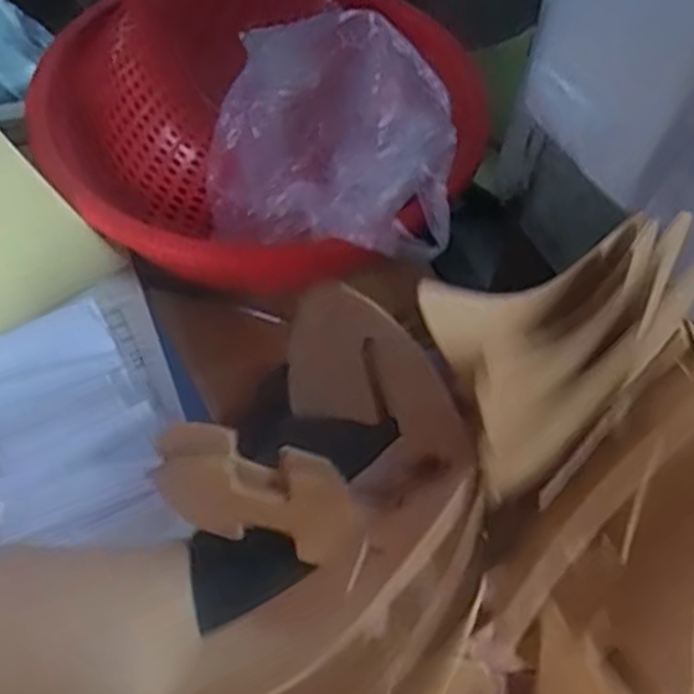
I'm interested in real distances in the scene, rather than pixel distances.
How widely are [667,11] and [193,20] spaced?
45.2 cm

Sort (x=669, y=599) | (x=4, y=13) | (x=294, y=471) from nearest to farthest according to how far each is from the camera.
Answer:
(x=669, y=599) < (x=294, y=471) < (x=4, y=13)

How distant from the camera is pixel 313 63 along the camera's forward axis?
556 mm

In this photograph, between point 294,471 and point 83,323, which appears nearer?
point 294,471

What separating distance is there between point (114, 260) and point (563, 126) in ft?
1.396

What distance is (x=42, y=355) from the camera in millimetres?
609

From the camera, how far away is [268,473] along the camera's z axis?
0.282 m

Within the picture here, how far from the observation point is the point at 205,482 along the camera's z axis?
0.941 feet

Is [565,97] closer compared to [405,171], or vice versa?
[565,97]

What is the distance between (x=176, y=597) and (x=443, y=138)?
0.421m

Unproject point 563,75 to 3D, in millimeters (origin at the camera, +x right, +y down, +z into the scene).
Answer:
(105, -132, 381)

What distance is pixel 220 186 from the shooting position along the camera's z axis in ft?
2.007

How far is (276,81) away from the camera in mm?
558

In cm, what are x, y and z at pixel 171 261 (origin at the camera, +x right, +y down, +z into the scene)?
(-14.3, -7.0, 64.7)

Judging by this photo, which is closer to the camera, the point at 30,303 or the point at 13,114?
the point at 30,303

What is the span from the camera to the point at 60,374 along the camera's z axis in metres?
0.614

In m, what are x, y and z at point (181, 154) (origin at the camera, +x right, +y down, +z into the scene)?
(-0.133, -0.155, 0.635)

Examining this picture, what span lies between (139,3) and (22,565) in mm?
575

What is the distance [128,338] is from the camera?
66.6cm

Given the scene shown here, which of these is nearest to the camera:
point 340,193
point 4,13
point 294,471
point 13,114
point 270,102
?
point 294,471

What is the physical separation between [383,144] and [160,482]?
35.6cm

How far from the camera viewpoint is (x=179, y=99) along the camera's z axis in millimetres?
630

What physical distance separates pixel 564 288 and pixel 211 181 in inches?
15.97
